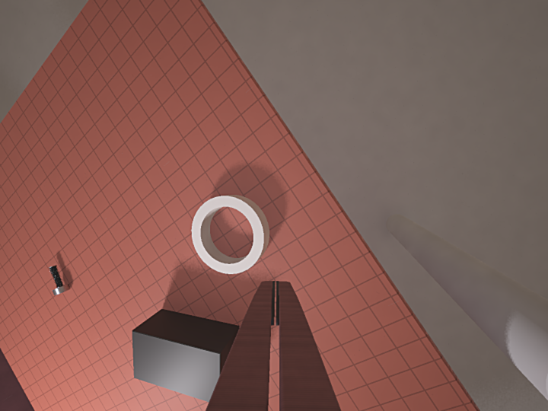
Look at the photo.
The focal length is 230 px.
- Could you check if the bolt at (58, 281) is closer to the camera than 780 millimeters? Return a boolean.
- true
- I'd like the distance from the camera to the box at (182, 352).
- approx. 301 millimeters
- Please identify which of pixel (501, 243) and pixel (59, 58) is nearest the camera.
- pixel (59, 58)
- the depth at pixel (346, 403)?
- approx. 310 millimeters
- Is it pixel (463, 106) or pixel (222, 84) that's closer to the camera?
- pixel (222, 84)
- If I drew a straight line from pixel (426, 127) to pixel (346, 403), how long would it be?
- approx. 1022 millimeters
